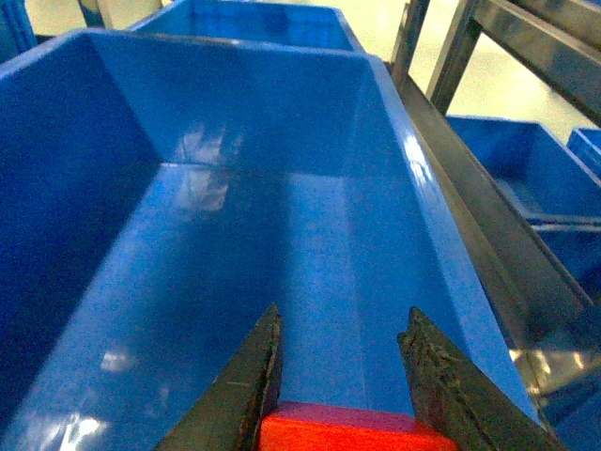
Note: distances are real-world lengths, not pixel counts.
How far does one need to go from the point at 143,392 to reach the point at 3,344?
12.9 centimetres

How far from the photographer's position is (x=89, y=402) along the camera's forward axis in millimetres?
279

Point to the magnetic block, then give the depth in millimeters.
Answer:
(346, 430), 67 millimeters

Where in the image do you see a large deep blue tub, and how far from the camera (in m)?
(413, 215), 0.236 m

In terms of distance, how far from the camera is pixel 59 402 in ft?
0.907

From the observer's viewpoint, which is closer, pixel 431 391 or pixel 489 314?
pixel 431 391

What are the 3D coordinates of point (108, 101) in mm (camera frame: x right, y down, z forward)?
(-247, -163, 460)

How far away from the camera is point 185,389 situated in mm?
294

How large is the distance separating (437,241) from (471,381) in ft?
0.449

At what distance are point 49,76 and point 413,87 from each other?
0.672 meters

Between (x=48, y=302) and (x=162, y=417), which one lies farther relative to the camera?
(x=48, y=302)

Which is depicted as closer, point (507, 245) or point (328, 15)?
point (507, 245)

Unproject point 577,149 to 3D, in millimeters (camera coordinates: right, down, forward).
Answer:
(820, -252, 1135)

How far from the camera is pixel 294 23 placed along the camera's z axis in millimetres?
803

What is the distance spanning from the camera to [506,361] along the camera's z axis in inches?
5.85

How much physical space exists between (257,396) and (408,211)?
198 millimetres

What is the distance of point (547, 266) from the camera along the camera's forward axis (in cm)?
38.2

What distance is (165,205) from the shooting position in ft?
1.516

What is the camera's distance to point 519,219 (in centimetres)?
43.4
